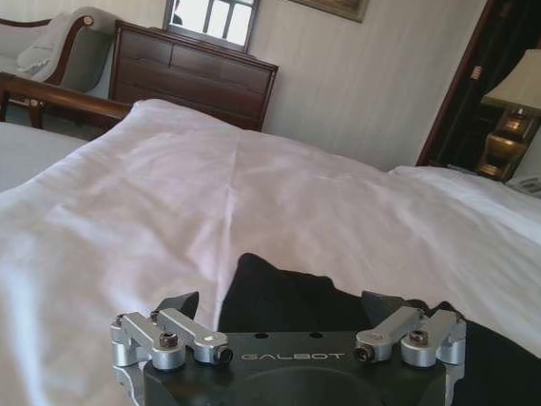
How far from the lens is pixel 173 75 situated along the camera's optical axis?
269.9cm

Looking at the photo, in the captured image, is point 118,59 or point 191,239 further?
point 118,59

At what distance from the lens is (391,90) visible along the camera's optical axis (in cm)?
336.2

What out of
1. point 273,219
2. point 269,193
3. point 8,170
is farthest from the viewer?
point 8,170

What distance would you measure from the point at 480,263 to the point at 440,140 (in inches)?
120.51

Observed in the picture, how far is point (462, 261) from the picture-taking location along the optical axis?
0.667 metres

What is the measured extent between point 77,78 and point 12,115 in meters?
0.512

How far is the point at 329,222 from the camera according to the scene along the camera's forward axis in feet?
2.185

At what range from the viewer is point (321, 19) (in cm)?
311.7

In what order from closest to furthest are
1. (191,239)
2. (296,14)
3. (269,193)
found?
(191,239)
(269,193)
(296,14)

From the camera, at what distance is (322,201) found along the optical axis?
2.522 feet

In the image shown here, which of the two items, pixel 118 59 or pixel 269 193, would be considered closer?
pixel 269 193

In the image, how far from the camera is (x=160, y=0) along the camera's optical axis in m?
2.959

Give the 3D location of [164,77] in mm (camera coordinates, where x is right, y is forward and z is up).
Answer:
(-758, 2698, 901)

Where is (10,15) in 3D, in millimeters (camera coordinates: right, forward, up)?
(-2024, 2897, 1460)

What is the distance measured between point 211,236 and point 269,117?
2.985 meters

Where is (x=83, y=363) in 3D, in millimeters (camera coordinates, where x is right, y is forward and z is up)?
(-130, 253, -112)

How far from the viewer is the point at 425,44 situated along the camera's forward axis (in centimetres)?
325.2

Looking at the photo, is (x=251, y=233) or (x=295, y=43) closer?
(x=251, y=233)

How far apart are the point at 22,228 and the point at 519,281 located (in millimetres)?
751

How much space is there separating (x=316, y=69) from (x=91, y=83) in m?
1.825

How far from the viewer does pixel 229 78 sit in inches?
108.07

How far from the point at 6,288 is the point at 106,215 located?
0.167 metres
